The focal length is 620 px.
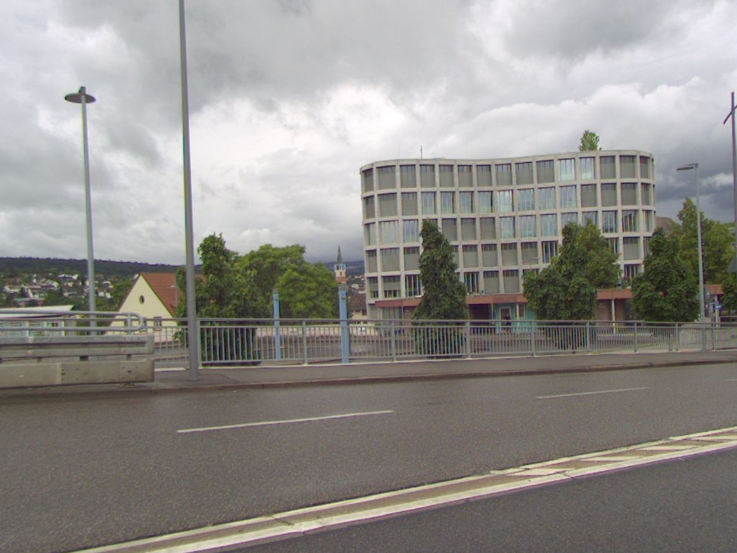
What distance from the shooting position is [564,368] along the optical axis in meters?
14.7

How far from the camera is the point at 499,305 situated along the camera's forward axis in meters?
54.3

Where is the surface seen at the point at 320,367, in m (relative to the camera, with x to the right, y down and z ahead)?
(-0.97, 1.79, 12.65)

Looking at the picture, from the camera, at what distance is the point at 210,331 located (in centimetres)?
1360

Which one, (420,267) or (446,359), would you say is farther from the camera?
(420,267)

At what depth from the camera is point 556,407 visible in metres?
8.74

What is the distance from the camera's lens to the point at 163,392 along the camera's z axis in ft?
32.6

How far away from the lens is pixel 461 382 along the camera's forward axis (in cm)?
1166

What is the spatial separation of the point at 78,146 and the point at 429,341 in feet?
33.0

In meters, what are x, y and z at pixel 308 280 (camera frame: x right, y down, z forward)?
(-5.59, 0.36, 57.70)

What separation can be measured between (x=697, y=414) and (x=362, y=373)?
6.08m

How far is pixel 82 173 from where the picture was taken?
518 inches

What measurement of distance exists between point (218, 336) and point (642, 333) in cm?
1491

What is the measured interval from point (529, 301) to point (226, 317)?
10983 millimetres

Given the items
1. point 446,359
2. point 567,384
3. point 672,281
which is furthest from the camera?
point 672,281

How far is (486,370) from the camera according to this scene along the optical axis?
1402 cm

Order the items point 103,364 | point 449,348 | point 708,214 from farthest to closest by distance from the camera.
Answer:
point 708,214 > point 449,348 > point 103,364

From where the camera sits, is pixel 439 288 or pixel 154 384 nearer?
pixel 154 384

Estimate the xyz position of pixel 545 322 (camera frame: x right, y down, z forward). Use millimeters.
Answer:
(5929, 1512, 21267)

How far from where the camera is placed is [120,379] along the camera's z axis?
1015 centimetres

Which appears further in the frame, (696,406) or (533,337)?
(533,337)

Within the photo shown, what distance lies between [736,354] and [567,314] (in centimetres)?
578

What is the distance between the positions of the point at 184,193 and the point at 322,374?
162 inches
